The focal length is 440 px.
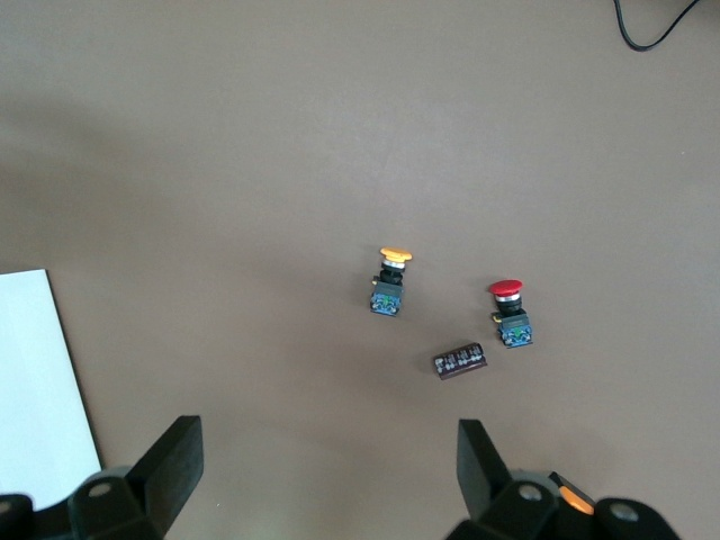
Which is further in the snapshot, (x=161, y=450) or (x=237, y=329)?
(x=237, y=329)

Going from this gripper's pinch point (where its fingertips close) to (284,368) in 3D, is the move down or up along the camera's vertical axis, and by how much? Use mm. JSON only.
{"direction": "down", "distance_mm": 70}

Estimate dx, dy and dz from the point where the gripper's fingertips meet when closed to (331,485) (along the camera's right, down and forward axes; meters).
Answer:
(-0.033, 0.238, 0.439)

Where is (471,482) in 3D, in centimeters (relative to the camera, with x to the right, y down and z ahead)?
(3.3, 6.3, 12.9)

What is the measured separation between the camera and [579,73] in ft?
1.66

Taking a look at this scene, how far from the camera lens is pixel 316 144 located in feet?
1.77

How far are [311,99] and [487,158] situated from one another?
227 mm

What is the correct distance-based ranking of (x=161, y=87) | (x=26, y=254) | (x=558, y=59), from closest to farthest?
1. (x=558, y=59)
2. (x=161, y=87)
3. (x=26, y=254)

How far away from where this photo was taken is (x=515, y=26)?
0.50 metres

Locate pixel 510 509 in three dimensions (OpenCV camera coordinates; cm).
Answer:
(3.4, 5.5, 9.9)

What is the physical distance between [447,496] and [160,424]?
0.41 m

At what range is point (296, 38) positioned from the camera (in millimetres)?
523

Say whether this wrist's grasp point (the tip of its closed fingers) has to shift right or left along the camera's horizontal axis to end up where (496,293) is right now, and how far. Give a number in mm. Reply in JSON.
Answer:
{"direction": "right", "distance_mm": 171}

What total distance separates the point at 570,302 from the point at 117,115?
622 millimetres

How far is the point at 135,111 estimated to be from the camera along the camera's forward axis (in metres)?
0.55

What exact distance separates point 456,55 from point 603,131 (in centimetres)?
19.6

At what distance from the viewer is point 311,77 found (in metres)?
0.53

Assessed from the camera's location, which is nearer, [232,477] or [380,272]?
[380,272]

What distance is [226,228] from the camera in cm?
56.3

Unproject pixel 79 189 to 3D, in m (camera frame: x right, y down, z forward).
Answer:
(-0.375, -0.109, 0.570)

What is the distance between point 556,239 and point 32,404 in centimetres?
67.5

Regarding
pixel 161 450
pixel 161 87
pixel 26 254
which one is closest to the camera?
pixel 161 450

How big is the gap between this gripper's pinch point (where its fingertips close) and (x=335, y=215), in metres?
0.41

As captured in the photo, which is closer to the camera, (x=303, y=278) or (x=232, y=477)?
(x=303, y=278)

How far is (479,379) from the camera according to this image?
56.6 cm

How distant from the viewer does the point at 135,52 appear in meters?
0.54

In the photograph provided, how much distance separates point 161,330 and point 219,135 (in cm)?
27.2
